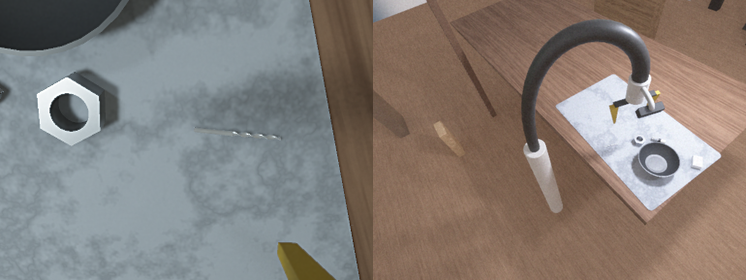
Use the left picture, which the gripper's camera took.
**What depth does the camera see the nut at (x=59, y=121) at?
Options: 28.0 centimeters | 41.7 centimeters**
28.0 centimeters

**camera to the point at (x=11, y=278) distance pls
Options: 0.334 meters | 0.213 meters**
0.334 meters

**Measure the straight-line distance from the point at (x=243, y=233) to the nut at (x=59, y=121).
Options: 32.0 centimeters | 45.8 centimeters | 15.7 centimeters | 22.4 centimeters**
15.7 centimeters

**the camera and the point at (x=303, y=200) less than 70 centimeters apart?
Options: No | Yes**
Yes

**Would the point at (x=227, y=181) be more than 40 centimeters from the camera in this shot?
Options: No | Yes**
No

